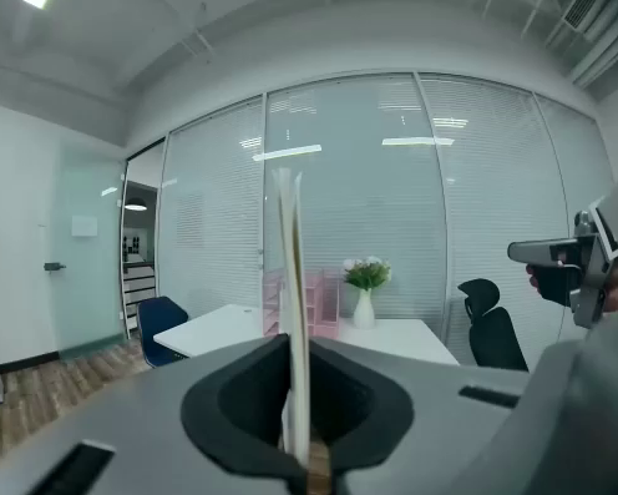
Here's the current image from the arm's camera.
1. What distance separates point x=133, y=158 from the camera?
Close to 1.738m.
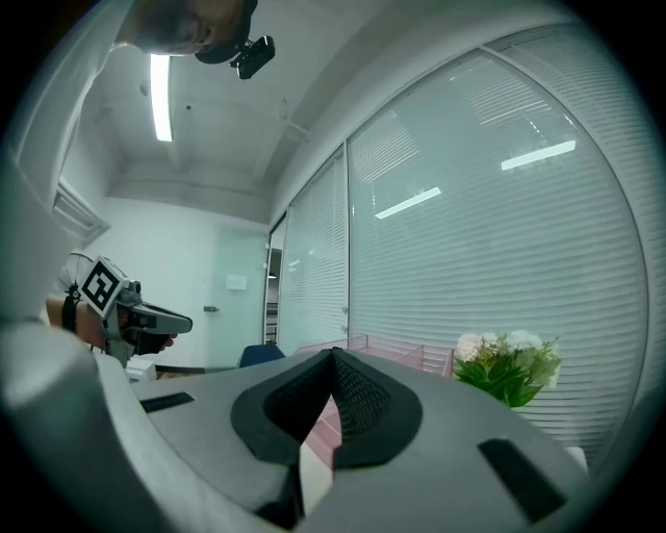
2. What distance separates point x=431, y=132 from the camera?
Close to 0.506m.
